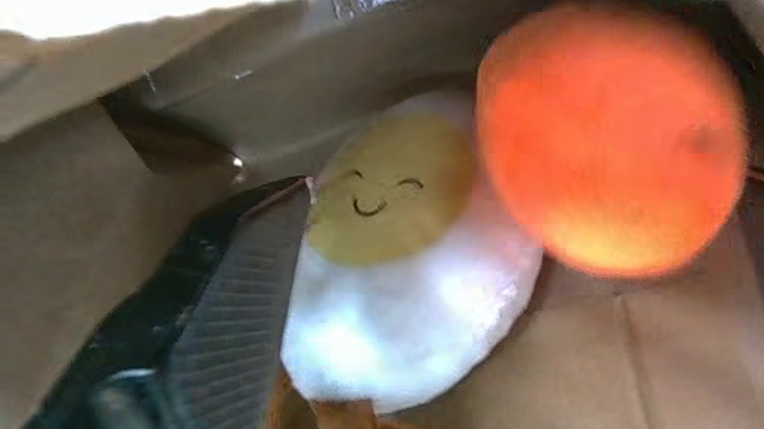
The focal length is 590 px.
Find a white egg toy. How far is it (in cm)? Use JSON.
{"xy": [398, 277], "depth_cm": 11.9}
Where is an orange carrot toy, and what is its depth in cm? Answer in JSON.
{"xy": [611, 139], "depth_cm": 8.5}
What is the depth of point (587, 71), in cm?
8.9
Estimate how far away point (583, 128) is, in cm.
8.7
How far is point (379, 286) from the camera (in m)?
0.119
